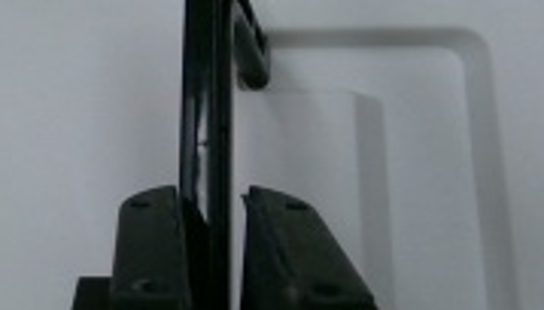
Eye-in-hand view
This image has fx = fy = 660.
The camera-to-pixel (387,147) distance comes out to one hundred sixty-seven millimetres.
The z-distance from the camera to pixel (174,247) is eighty-three millimetres.
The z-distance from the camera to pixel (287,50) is one hundred seventy-one millimetres.
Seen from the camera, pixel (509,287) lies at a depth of one hundred fifty-six millimetres.
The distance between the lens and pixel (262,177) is one hundred fifty-seven millimetres.
